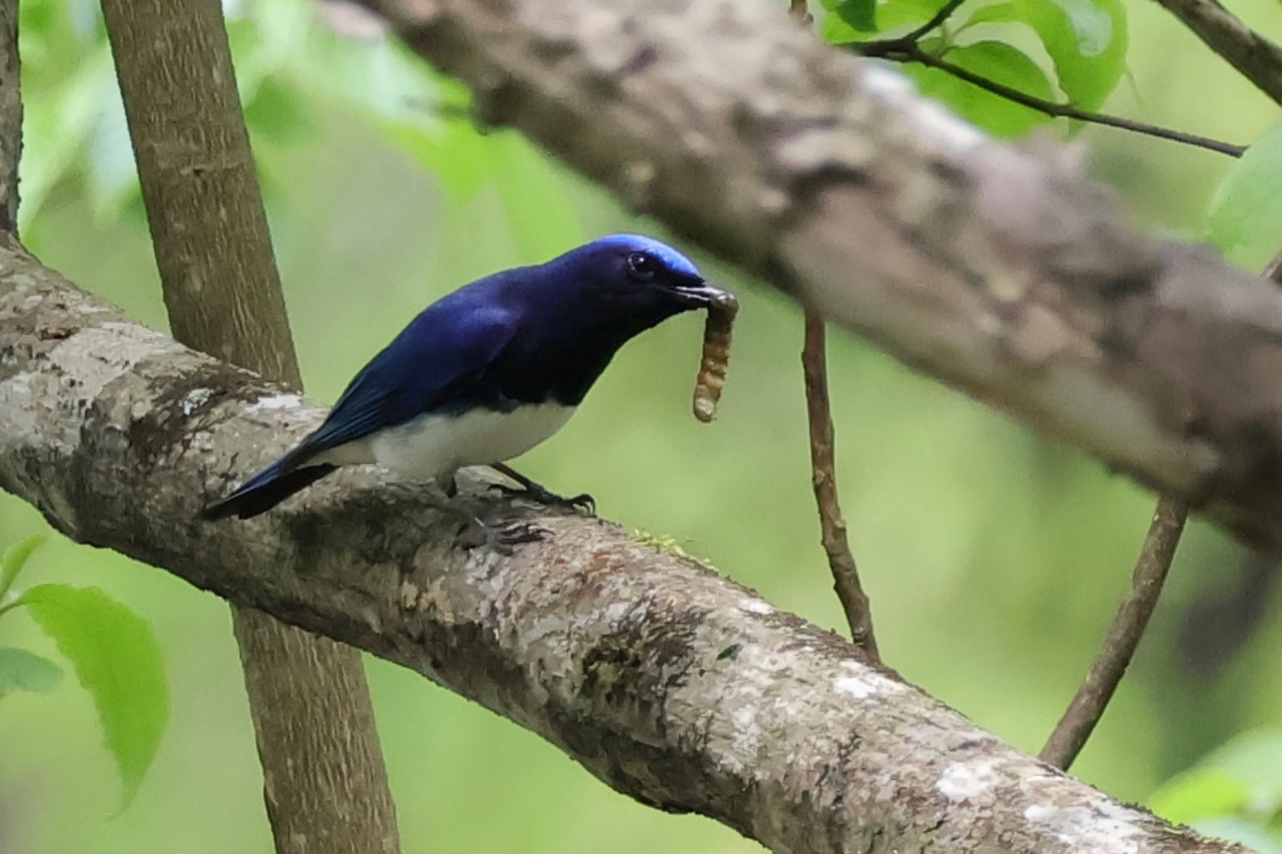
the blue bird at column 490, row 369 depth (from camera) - 588 mm
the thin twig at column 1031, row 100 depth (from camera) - 550 mm
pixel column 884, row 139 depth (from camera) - 281 mm
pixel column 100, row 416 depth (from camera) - 598 mm
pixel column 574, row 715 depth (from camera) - 494 mm
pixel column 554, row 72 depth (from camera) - 280 mm
